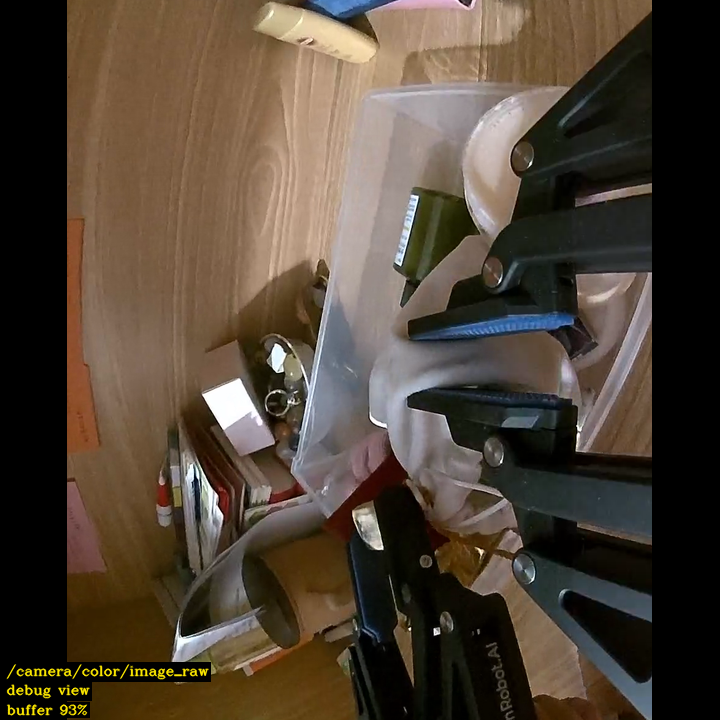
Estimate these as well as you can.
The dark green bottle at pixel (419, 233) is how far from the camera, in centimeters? 19.8 centimeters.
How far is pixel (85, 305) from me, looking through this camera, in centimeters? 23.7 centimeters.
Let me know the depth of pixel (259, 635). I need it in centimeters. 28.6 centimeters.
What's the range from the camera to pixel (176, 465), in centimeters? 29.2 centimeters.
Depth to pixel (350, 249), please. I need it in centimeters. 20.9 centimeters.
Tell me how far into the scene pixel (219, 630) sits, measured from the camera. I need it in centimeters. 20.8 centimeters.
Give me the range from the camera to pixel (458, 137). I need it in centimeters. 20.6 centimeters.
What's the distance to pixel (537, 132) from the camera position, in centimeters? 6.4 centimeters.
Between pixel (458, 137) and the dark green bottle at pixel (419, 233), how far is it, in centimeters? 7.9 centimeters.
